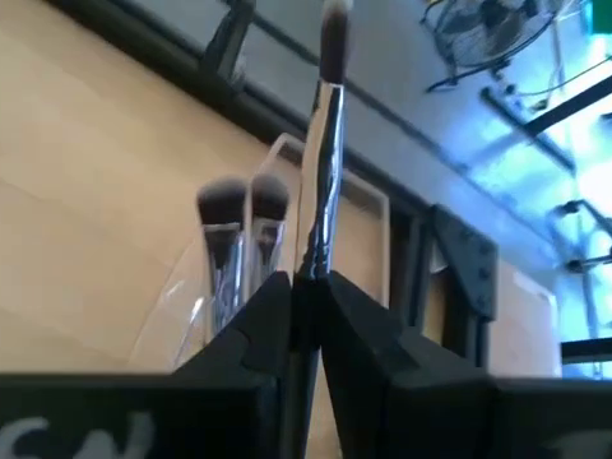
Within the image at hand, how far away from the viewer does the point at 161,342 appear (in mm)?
179

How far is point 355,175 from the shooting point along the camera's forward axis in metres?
0.268

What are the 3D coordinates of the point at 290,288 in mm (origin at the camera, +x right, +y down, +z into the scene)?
(-4, 14, 96)

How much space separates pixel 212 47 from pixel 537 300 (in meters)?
0.322

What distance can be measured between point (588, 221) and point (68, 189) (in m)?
2.885

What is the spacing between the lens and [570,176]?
263.5cm

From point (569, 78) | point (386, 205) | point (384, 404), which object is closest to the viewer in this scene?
point (384, 404)

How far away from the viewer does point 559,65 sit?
298.5 cm

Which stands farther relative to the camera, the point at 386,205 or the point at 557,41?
the point at 557,41

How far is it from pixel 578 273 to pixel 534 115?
0.947m

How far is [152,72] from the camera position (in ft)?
0.742

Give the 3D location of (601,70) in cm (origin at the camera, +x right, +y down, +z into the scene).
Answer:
(206.8, -112.0, 311.9)

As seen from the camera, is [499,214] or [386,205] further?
[499,214]

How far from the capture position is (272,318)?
7.8 cm

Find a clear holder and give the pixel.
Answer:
(185, 313)

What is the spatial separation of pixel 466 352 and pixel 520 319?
102 mm

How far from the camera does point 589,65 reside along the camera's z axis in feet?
10.582

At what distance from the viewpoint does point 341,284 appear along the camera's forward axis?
0.320 ft
